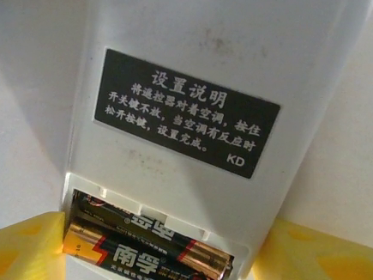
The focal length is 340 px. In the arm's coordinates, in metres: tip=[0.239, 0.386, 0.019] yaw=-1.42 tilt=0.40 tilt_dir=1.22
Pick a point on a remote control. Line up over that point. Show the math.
Remote control: at (230, 35)
Where the gripper would land: (165, 232)
Gap right in the image ~ 0.017 m
Gap up in the image ~ 0.055 m
Image right, in the arm's axes = (cos(yaw), sin(yaw)) = (cos(-1.42), sin(-1.42)) = (0.150, -0.989)
Image up, in the arm's axes = (-sin(yaw), cos(yaw)) = (0.989, 0.150)
Move = gap right * image right + gap up * image up = 0.017 * (0.150, -0.989) + 0.055 * (0.989, 0.150) = (0.057, -0.009) m
Goal = tip + move = (0.239, 0.386) + (0.057, -0.009) = (0.296, 0.377) m
Length of the move = sqrt(0.057**2 + (-0.009)**2) = 0.058 m
Already lined up (within 0.02 m)? 0.058 >= 0.02, so no
